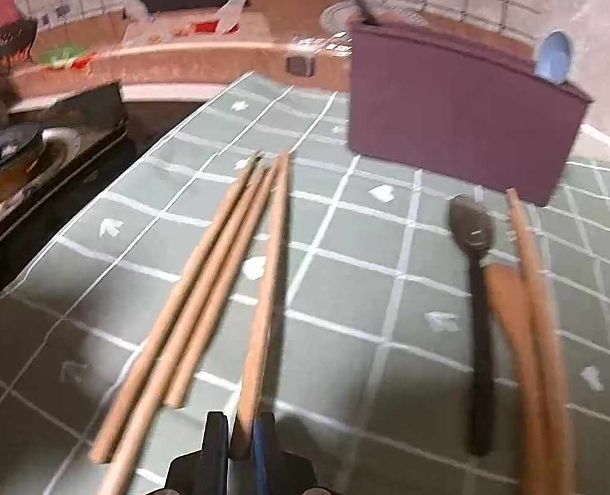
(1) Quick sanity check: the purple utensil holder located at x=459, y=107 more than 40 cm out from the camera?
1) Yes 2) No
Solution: 2) No
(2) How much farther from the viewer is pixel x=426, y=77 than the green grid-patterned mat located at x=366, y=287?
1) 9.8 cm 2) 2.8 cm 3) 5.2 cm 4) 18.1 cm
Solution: 3) 5.2 cm
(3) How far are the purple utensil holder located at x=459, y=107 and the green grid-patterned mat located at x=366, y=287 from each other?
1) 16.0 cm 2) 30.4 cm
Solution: 1) 16.0 cm
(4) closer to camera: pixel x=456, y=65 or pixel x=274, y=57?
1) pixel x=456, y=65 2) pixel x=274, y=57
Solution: 1) pixel x=456, y=65
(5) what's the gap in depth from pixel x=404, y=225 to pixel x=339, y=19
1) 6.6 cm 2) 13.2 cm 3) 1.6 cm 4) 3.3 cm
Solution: 2) 13.2 cm
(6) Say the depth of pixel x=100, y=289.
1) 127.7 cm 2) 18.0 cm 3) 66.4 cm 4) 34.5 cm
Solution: 2) 18.0 cm
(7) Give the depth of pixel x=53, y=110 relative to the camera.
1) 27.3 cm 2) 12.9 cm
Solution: 1) 27.3 cm
